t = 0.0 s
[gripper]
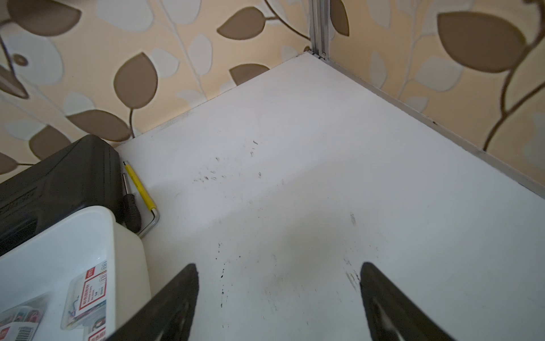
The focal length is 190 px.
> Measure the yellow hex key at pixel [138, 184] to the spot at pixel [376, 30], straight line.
19.9 in
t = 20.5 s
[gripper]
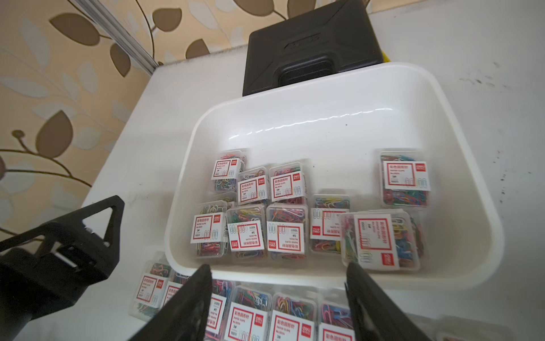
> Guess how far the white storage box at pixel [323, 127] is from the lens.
12.8 in
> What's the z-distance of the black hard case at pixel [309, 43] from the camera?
13.4 in
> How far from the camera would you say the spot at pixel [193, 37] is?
21.4 in
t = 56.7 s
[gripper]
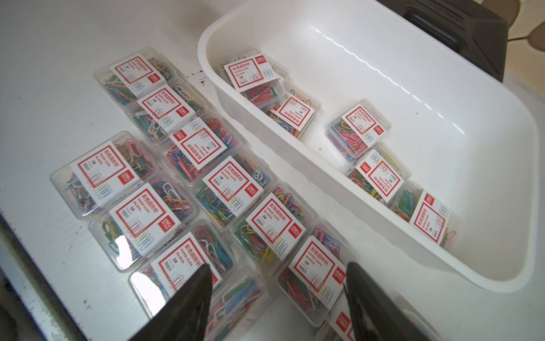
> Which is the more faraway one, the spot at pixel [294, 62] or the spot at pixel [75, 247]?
the spot at pixel [294, 62]
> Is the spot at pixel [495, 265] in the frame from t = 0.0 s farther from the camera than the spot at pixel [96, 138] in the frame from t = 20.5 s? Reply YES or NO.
NO
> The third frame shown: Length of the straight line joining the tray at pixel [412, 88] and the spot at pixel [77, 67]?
17.9 in
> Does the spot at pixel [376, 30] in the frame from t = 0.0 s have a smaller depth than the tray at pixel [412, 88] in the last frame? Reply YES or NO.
NO
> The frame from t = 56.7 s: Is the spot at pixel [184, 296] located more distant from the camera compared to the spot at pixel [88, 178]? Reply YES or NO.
NO
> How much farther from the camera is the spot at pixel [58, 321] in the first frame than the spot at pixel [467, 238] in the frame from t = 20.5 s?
2.1 in
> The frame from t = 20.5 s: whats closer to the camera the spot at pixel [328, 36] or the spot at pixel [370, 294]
the spot at pixel [370, 294]
